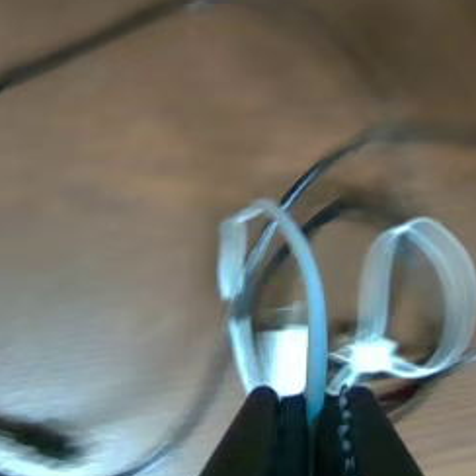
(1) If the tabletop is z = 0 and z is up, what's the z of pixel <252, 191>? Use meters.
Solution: It's 0.000 meters up.
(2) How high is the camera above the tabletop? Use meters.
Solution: It's 0.298 meters up.
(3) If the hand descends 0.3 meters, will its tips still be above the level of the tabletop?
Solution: No
